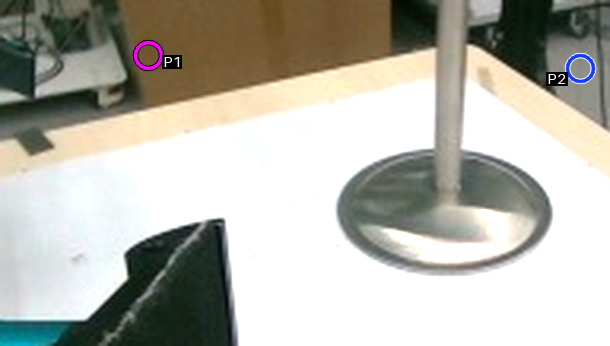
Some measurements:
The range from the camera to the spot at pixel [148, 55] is 1949mm.
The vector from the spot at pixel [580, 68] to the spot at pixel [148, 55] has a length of 1305mm.
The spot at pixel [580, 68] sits 2154mm from the camera.
